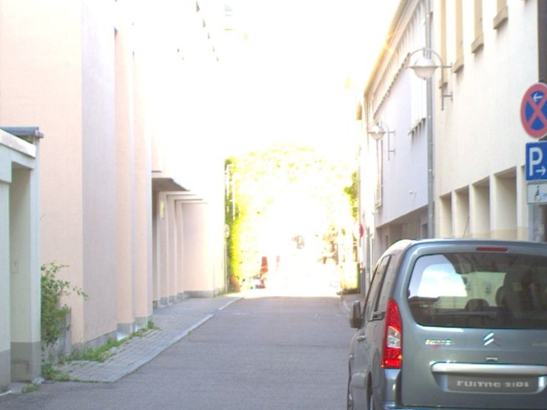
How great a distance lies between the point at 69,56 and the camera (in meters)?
33.0

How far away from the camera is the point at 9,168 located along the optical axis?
23.3m

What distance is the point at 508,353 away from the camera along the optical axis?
1657 centimetres

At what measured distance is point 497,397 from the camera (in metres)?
16.5

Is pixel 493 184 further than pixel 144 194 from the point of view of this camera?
No

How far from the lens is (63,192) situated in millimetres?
32916

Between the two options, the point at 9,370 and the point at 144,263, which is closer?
the point at 9,370

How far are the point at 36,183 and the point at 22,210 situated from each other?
2.58 meters

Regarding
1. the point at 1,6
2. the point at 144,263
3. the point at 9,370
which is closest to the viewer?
the point at 9,370

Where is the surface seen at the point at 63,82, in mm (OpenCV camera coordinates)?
(-3201, -1866, 32985)

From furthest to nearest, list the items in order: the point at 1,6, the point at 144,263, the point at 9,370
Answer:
the point at 144,263 → the point at 1,6 → the point at 9,370

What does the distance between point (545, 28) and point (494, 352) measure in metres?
10.3

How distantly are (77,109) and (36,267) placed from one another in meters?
6.28

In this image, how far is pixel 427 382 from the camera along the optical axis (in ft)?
54.3

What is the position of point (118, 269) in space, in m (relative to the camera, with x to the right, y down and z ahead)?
(-2.55, 1.05, 35.45)

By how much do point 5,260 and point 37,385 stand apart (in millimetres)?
3889

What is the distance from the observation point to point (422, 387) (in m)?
16.5

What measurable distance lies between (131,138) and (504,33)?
9.02 m

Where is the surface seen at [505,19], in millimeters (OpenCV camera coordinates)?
(3380, -2678, 31377)

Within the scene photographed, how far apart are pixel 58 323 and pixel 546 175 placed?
6.50 metres

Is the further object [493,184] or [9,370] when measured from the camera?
[493,184]

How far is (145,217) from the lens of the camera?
42.5m

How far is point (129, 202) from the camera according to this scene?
124 feet
